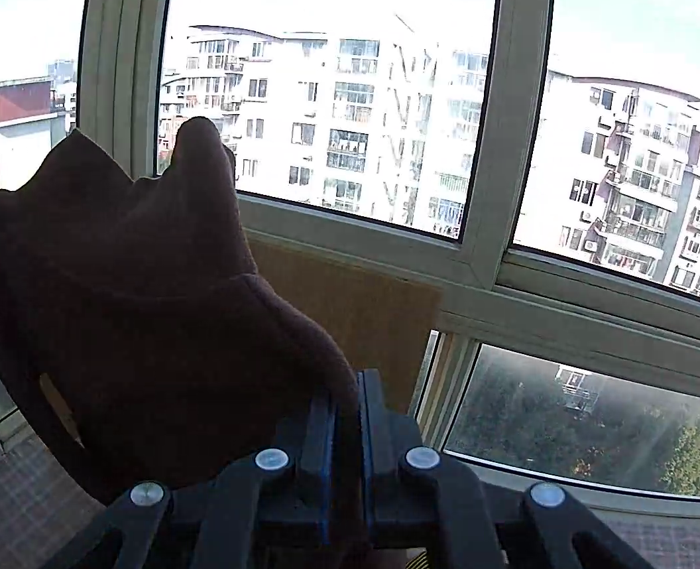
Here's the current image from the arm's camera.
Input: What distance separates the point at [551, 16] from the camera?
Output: ~39.5 centimeters.
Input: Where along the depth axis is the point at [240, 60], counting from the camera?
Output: ~58.5 centimeters.
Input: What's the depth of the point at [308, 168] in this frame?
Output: ~62.3 centimeters.
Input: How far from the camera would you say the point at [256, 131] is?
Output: ~62.9 centimeters.
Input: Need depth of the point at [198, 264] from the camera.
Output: ~12.4 centimeters.
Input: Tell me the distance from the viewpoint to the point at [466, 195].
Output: ~53.9 centimeters.
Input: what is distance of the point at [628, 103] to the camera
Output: ~42.3 centimeters.
